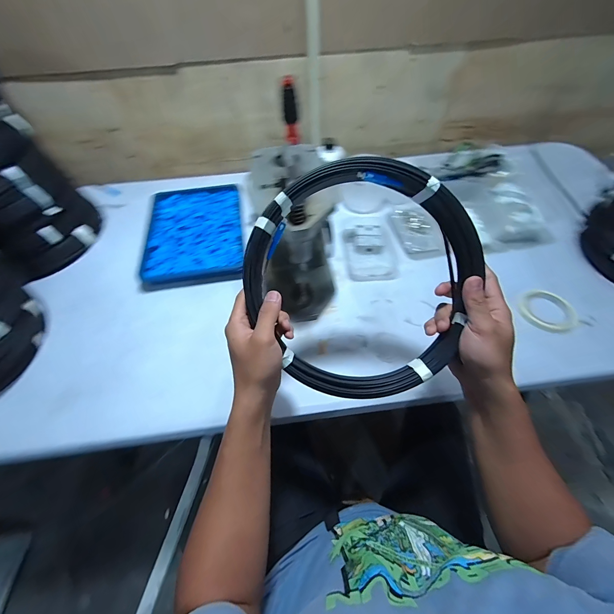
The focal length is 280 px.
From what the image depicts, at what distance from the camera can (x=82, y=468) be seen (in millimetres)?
1048

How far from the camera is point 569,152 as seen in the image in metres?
0.877

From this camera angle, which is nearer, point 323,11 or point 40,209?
point 40,209

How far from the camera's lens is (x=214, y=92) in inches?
32.27

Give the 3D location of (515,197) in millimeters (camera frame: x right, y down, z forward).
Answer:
(519, -274, 705)

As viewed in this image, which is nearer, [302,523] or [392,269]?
[302,523]

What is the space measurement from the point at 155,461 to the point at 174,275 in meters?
0.823

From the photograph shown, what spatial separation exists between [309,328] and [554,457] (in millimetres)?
1181

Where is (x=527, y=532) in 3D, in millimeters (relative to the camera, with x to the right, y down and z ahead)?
(252, 258, 325)

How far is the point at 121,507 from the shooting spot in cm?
100.1

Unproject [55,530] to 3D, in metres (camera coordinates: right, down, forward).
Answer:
(-0.857, 0.762, 0.961)

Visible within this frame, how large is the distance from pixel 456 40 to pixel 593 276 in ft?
3.106

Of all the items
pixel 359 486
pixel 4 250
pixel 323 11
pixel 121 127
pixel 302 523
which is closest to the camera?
pixel 302 523

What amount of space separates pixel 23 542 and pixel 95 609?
0.326 m

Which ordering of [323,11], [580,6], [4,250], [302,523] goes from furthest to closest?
[323,11] → [580,6] → [4,250] → [302,523]

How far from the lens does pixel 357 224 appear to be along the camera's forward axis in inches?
27.62

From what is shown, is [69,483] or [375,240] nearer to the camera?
[375,240]

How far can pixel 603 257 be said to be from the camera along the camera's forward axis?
0.599 metres

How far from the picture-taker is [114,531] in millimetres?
972

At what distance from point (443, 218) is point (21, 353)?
2.410 feet

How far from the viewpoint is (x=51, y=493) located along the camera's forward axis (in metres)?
1.008

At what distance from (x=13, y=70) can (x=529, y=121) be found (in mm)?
1459

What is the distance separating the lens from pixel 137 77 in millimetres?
785
